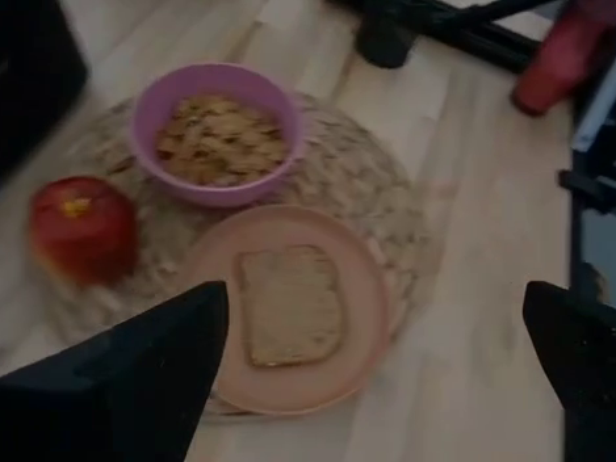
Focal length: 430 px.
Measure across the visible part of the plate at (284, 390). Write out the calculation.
True size: about 18.6 cm
Edge pixels: (259, 208), (323, 406)
Size in the image = sqrt((323 - 259)^2 + (406 - 208)^2) = 208 px
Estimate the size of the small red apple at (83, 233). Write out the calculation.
True size: about 8.5 cm
Edge pixels: (83, 176), (83, 285)
Size in the image = 285 - 176 = 109 px
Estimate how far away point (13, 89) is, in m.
0.356
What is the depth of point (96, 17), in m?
0.513
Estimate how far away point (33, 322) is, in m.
0.339
